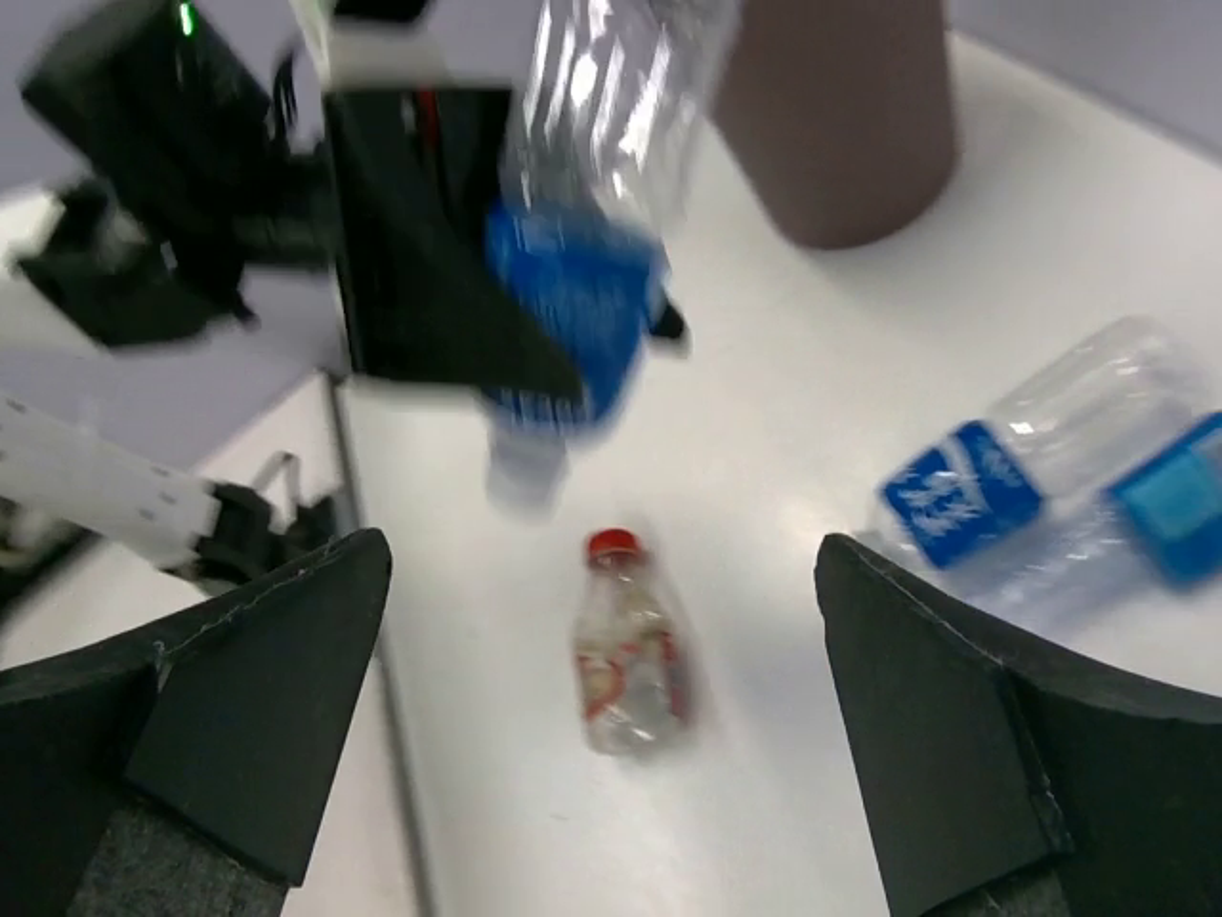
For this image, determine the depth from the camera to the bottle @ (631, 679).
45.9 cm
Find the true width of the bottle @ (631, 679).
6.6 cm
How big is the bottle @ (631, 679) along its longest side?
14.8 cm
